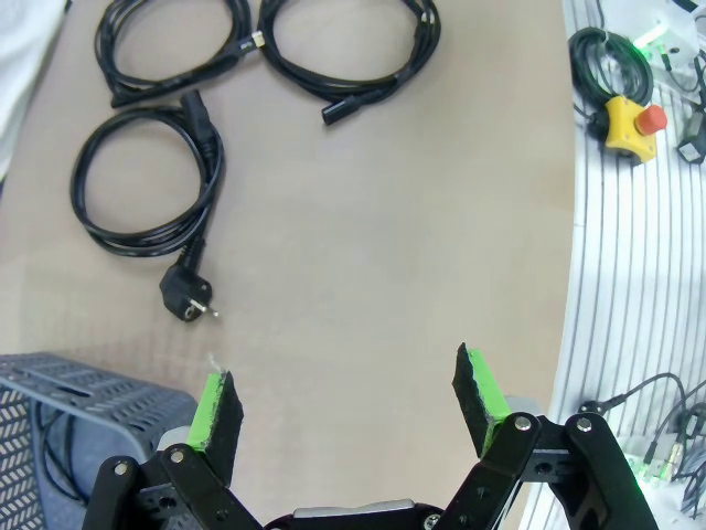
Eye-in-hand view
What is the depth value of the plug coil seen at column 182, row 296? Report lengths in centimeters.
Roughly 29.1 cm.
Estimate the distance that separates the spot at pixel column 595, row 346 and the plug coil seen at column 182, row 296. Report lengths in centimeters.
Roughly 50.7 cm.
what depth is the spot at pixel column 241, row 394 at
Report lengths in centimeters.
Roughly 31.6 cm.
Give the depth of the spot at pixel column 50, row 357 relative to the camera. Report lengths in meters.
Roughly 0.298 m.
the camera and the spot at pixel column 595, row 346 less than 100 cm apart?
Yes.
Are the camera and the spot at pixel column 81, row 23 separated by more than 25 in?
No.
